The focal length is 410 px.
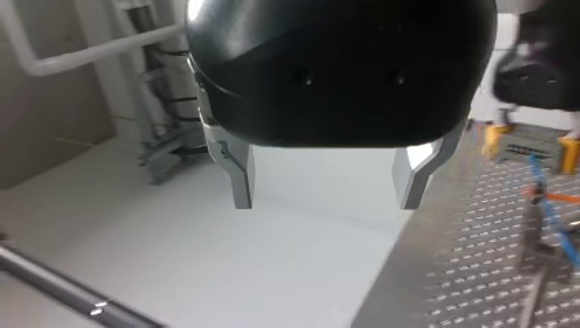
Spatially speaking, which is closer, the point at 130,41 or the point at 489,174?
the point at 489,174

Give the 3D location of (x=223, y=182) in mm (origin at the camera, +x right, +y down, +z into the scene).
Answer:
(-344, 27, 2013)

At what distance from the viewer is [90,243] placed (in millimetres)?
1688

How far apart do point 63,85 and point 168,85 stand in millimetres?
742

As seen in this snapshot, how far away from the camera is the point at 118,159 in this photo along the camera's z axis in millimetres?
2336

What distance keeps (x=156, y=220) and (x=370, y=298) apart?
1534 mm

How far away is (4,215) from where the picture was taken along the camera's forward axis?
1.935 meters

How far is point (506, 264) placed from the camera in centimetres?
43.2

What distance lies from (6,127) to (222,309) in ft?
5.260

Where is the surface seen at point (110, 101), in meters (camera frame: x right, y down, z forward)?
(-1.107, -0.451, 2.504)

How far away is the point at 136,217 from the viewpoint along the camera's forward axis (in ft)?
5.948

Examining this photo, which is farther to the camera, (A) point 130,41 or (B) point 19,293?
(A) point 130,41

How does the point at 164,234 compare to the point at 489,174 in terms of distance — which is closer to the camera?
the point at 489,174

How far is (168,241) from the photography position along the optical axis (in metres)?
1.650

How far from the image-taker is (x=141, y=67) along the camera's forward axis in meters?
1.909

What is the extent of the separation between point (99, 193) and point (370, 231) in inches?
52.00

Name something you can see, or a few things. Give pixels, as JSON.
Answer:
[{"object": "blue cable", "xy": [568, 245]}]

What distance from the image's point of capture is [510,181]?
0.577m
